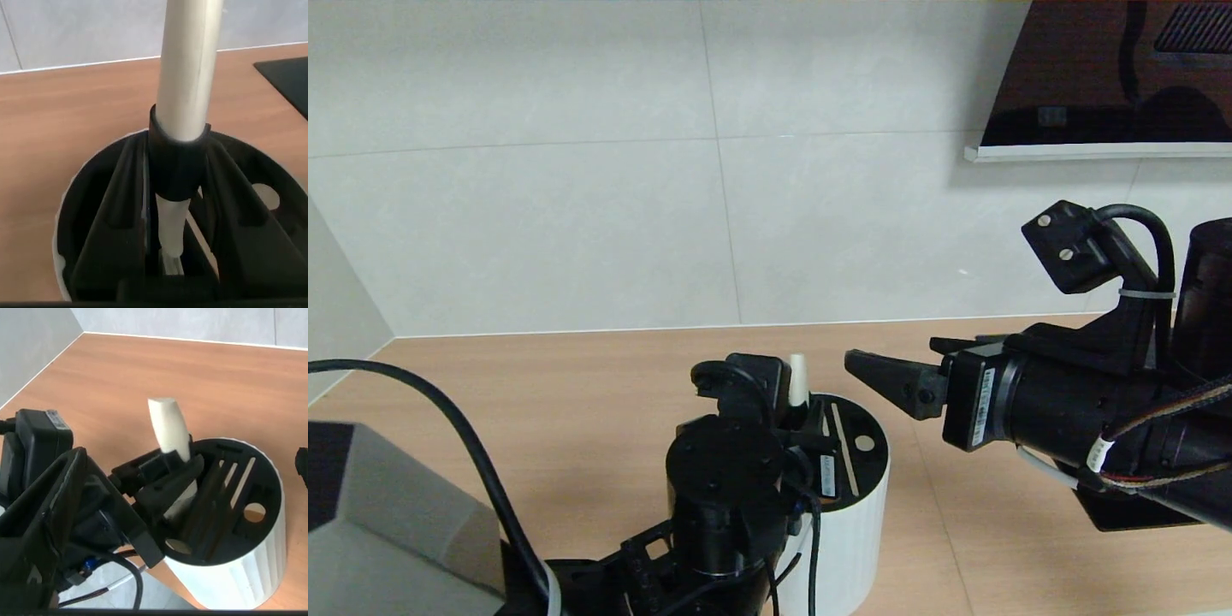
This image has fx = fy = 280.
- What's the distance from my viewpoint to point (238, 431) (centimetres)? Digits only.
= 58.3
- Which of the two, the holder @ (243, 556) or point (235, 341), is further from the camera?
= point (235, 341)
- i need the depth for point (211, 576)
Measure in centimetres. Digits only.
= 25.3
- Tell me how far into the scene point (304, 578) sits, measured from the camera. Measure in centimetres. Digits only.
= 37.7
- Point (304, 578) to the holder @ (243, 556), how far (centimetres)? Digits only.
= 21.6
- Distance of point (294, 584) relative to point (235, 341) (centimetres)? Digits only.
= 65.1
- Which lies at the greater depth: point (264, 334) or point (294, 584)?
= point (264, 334)
- what's the real distance point (264, 334) to point (211, 576)
Measure in centimetres. Digits only.
= 66.8
